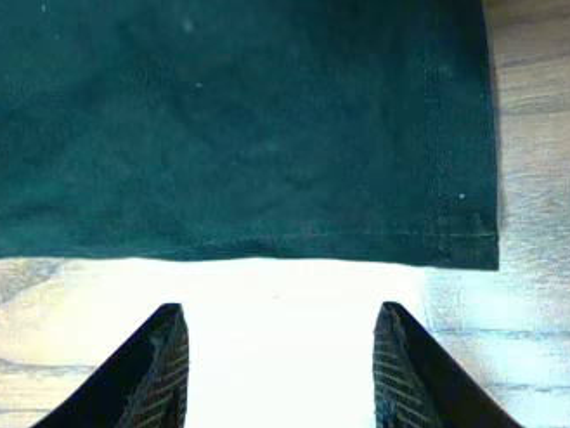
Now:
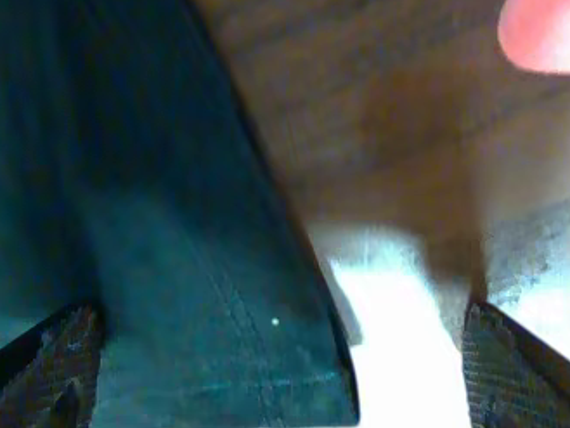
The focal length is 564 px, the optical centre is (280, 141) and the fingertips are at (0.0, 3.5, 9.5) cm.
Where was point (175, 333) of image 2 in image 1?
[392, 193]
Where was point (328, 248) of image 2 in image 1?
[507, 156]
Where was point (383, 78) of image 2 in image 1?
out of view
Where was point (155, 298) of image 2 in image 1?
[389, 167]
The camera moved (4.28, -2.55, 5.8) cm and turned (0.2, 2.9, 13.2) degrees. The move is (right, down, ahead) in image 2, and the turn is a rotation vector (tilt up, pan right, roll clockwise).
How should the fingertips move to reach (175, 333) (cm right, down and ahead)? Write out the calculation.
Match in image 1: (392, 193)
Lens distortion: small
With the camera's turn undone = (392, 193) rotated by (-0.2, -2.9, -13.2) degrees = (372, 171)
Shift in x = 372 − 175 = 197 px
Pixels from centre = 372 − 280 = 92 px
Depth = (focal length × move right − pixels from centre × move ahead) ÷ shift = (564 × 4.28 − 92 × 5.8) ÷ 197 = (2413.92 − 533.6) ÷ 197 = 1880.32 ÷ 197 = 9.5 cm
Right of the camera = (x − centre x) × depth ÷ focal length = (175 − 280) × 9.5 ÷ 564 = -1.8 cm
Down from the camera = (y − centre y) × depth ÷ focal length = (333 − 141) × 9.5 ÷ 564 = 3.2 cm
From the fingertips = (right, down, depth) − fingertips = (-1.8, 3.2, 9.5) − (0.0, 3.5, 9.5) = (-1.8, -0.3, 0.0) cm
If I closed now, would that point be between the fingertips? yes
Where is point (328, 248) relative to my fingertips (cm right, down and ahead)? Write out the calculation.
Match in image 1: (507, 156)
Lens distortion: small
With the camera's turn undone = (507, 156) rotated by (-0.2, -2.9, -13.2) degrees = (472, 110)
Shift in x = 472 − 328 = 144 px
Pixels from centre = 472 − 280 = 192 px
Depth = (focal length × move right − pixels from centre × move ahead) ÷ shift = (564 × 4.28 − 192 × 5.8) ÷ 144 = (2413.92 − 1113.6) ÷ 144 = 1300.32 ÷ 144 = 9.0 cm
Right of the camera = (x − centre x) × depth ÷ focal length = (328 − 280) × 9.0 ÷ 564 = 0.8 cm
Down from the camera = (y − centre y) × depth ÷ focal length = (248 − 141) × 9.0 ÷ 564 = 1.7 cm
From the fingertips = (right, down, depth) − fingertips = (0.8, 1.7, 9.0) − (0.0, 3.5, 9.5) = (0.8, -1.8, -0.5) cm
If I closed now, would that point be between the fingertips? maybe
